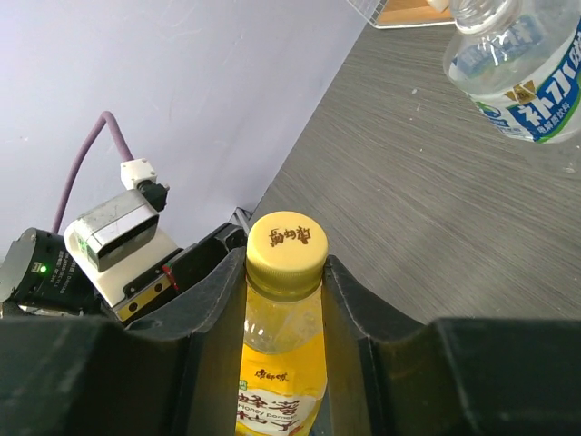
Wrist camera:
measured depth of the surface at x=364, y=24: 652 millimetres
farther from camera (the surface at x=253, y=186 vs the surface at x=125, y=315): the surface at x=253, y=186
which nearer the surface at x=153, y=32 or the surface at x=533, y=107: the surface at x=533, y=107
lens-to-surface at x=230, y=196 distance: 780 millimetres
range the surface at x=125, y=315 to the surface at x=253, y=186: 577 millimetres
